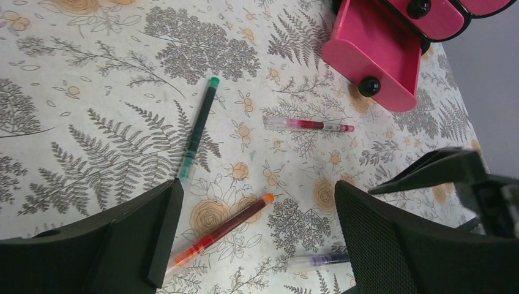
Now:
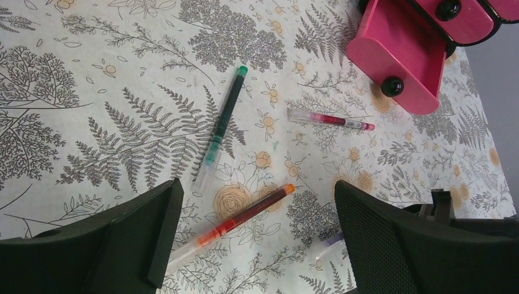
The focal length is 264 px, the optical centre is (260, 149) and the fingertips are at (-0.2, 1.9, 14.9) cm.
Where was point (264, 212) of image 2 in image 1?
[244, 225]
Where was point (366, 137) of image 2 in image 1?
[346, 139]
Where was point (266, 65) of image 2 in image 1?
[239, 74]
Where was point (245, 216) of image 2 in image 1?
[224, 230]
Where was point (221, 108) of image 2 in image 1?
[193, 122]
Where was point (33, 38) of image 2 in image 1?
out of view
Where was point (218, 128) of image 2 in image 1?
[191, 143]
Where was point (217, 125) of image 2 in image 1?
[190, 140]
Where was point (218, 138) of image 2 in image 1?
[190, 153]
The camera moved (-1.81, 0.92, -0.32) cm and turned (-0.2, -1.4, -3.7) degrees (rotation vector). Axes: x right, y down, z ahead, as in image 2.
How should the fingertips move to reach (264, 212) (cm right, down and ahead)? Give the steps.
In image 1: (244, 225)
Lens distortion: small
Corrected for the turn = (244, 225) rotated by (0.2, 1.4, 3.7) degrees = (246, 223)
Disparity in x = 246 − 264 = -18 px
Pixels from centre = 246 − 260 = -14 px
Depth = (focal length × move right − pixels from centre × move ahead) / disparity = (264 × (-1.81) − (-14) × (-0.32)) / (-18) = (-477.84 − 4.48) / (-18) = -482.32 / (-18) = 26.8 cm
Right of the camera = (x − centre x) × depth / focal length = (264 − 260) × 26.8 / 264 = 0.4 cm
Down from the camera = (y − centre y) × depth / focal length = (212 − 149) × 26.8 / 264 = 6.4 cm
Offset = (right, down, depth) − fingertips = (0.4, 6.4, 26.8) − (-0.2, 1.9, 14.9) = (0.6, 4.5, 11.9) cm
Between the fingers? no
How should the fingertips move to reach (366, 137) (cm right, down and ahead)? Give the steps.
In image 1: (346, 139)
Lens distortion: small
Corrected for the turn = (346, 139) rotated by (0.2, 1.4, 3.7) degrees = (354, 144)
Disparity in x = 354 − 366 = -12 px
Pixels from centre = 354 − 260 = 94 px
Depth = (focal length × move right − pixels from centre × move ahead) / disparity = (264 × (-1.81) − 94 × (-0.32)) / (-12) = (-477.84 − (-30.08)) / (-12) = -447.76 / (-12) = 37.3 cm
Right of the camera = (x − centre x) × depth / focal length = (366 − 260) × 37.3 / 264 = 15.0 cm
Down from the camera = (y − centre y) × depth / focal length = (137 − 149) × 37.3 / 264 = -1.7 cm
Offset = (right, down, depth) − fingertips = (15.0, -1.7, 37.3) − (-0.2, 1.9, 14.9) = (15.2, -3.6, 22.4) cm
Between the fingers? no
